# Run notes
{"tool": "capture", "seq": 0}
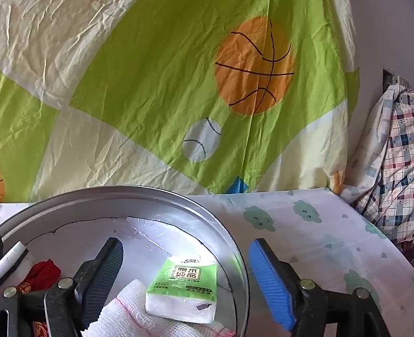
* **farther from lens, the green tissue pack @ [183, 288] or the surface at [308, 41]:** The surface at [308, 41].
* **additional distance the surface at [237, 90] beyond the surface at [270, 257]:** 20.9 cm.
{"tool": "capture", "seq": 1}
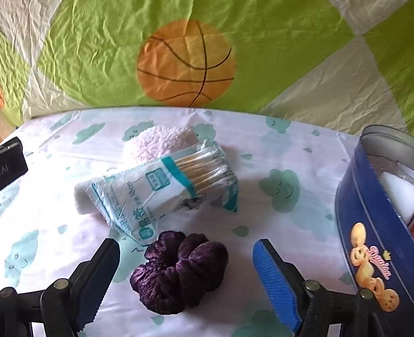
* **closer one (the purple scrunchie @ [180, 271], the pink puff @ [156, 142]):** The purple scrunchie.
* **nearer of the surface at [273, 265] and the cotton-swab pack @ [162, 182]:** The surface at [273, 265].
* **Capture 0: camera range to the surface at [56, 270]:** 15.9 cm.
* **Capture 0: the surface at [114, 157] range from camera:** 31.8 cm.
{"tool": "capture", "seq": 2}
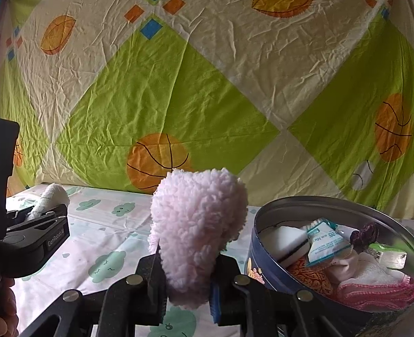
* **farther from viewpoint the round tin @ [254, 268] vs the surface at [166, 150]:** The surface at [166, 150].
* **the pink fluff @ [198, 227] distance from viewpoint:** 8.9 cm.
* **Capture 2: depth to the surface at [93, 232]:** 31.0 cm.
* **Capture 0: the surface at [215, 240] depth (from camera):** 20.3 cm.
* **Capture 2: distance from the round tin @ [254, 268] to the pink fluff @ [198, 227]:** 14.6 cm.
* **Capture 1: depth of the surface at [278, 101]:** 30.8 cm.
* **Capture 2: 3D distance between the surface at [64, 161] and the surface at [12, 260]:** 48.7 cm.
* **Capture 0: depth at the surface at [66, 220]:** 23.1 cm.
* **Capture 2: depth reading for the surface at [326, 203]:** 33.5 cm.
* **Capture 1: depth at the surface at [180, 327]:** 10.4 cm.
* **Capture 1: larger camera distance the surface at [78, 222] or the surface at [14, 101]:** The surface at [14, 101].
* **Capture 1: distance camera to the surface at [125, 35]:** 24.5 cm.
